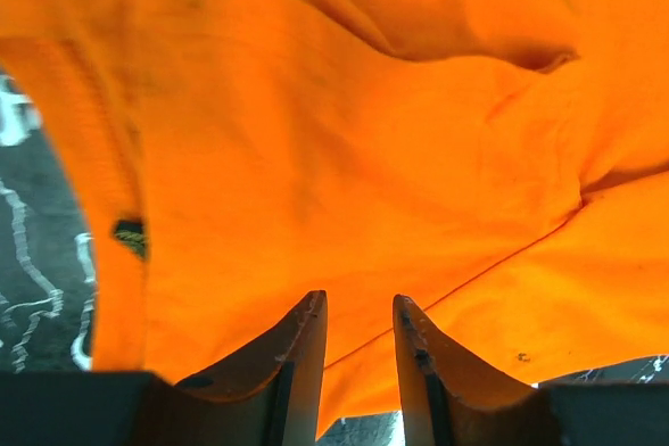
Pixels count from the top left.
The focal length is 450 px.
how far ahead of the gripper tips is the orange cloth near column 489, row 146 along its axis
I need it in centimetres. A rough figure will do. Say it as you would aloud.

six centimetres

Should the hand be moved left or right to match up with the orange cloth?

right

